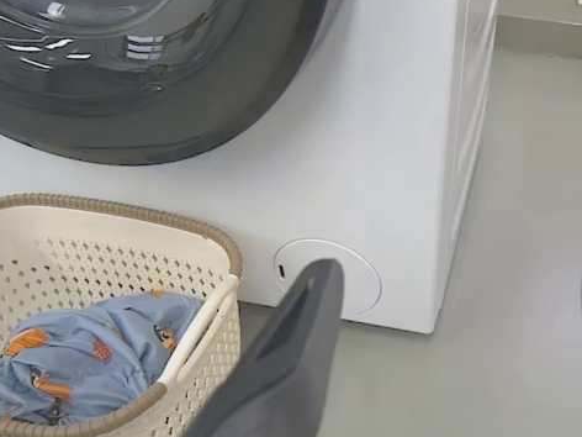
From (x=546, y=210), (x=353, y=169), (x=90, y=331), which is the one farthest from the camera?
(x=546, y=210)

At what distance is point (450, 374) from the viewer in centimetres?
56.9

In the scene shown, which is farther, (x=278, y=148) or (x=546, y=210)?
(x=546, y=210)

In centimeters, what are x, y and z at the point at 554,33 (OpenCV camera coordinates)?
(46.7, -33.3, 101.6)

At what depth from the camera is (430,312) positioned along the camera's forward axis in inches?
22.01

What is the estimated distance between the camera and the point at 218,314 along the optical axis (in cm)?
49.5

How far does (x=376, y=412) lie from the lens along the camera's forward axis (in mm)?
551

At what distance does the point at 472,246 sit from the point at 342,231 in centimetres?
23.3

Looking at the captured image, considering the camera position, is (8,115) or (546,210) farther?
(546,210)

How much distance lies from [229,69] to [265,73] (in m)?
0.028

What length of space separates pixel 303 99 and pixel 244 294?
0.818 feet

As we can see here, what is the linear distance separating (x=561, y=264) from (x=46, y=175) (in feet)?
1.741

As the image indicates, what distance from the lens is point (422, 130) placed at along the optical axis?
43.3 centimetres

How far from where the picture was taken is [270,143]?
1.626ft

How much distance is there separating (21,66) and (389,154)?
27.6 cm

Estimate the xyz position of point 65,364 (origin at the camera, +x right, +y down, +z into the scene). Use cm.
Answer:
(-16.6, 11.0, 52.4)

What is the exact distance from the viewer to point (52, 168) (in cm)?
60.7

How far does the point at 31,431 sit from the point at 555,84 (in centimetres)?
90.7

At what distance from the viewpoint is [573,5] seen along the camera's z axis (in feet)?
3.432

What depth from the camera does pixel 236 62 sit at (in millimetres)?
404

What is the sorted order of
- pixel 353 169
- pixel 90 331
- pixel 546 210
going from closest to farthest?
pixel 353 169 → pixel 90 331 → pixel 546 210

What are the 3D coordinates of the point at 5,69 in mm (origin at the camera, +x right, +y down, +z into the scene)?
(-206, -111, 501)
